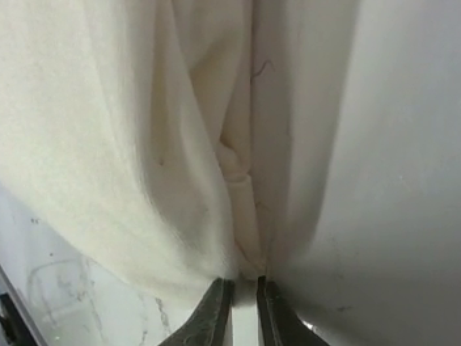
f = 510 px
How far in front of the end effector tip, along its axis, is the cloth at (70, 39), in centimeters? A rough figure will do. 3 centimeters
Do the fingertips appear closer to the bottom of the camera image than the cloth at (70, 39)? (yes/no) Yes
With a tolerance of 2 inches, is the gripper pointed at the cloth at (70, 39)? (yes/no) No
